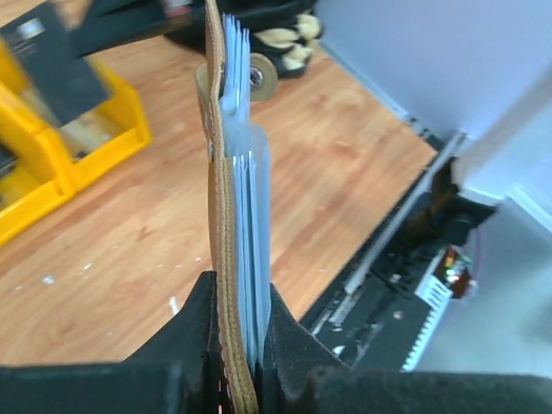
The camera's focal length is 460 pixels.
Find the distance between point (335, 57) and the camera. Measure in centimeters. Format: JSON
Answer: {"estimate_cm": 91.2}
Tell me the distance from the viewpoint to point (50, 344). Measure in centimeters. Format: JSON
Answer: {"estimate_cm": 42.2}
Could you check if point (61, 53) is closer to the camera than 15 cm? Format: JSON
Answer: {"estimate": false}
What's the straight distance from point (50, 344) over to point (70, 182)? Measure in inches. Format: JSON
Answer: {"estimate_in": 6.6}
